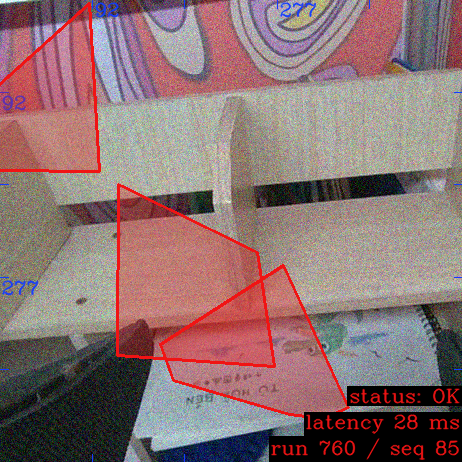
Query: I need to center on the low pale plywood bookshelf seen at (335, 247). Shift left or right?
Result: My answer: right.
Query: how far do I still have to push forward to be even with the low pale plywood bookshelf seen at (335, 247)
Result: 0.182 meters forward.
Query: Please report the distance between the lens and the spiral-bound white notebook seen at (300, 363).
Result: The spiral-bound white notebook seen at (300, 363) sits about 0.431 meters away.
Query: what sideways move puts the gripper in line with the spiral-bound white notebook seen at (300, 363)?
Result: It's 0.002 meters right.
